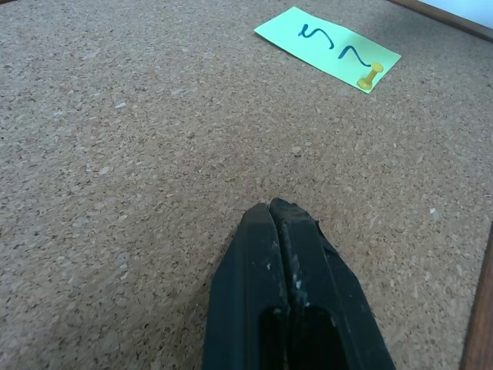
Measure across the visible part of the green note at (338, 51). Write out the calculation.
Physical span: about 7.7 cm
Endpoints: (272, 18), (383, 74)
Span in the image = sqrt((383 - 272)^2 + (74 - 18)^2) = 124 px
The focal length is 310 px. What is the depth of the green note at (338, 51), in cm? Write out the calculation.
Depth = focal length * physical span / span in the image = 310 * 7.7 / 124 = 19.2 cm
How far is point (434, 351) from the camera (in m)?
0.086
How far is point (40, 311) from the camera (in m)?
0.079
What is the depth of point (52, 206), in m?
0.097
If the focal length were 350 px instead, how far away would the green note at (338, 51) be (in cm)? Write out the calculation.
Depth = focal length * physical span / span in the image = 350 * 7.7 / 124 = 21.7 cm
